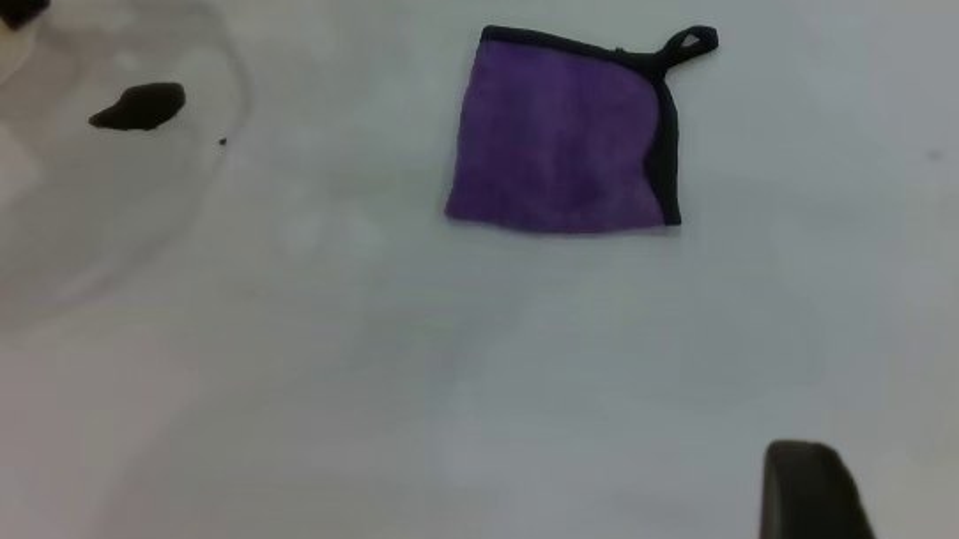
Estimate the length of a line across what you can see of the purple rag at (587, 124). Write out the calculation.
True size ≈ 11.4 cm
Opposite edges: (465, 105), (676, 138)
Size in the image = √((676 − 465)² + (138 − 105)²) = 214 px
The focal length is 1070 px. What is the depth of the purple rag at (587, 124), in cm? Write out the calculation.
Depth = focal length × true size ÷ size in the image = 1070 × 11.4 ÷ 214 = 57.0 cm
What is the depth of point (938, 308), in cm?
51.8
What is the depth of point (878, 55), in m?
0.595
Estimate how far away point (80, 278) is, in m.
0.530
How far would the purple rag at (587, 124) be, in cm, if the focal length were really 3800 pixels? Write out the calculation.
Depth = focal length × true size ÷ size in the image = 3800 × 11.4 ÷ 214 = 202.4 cm
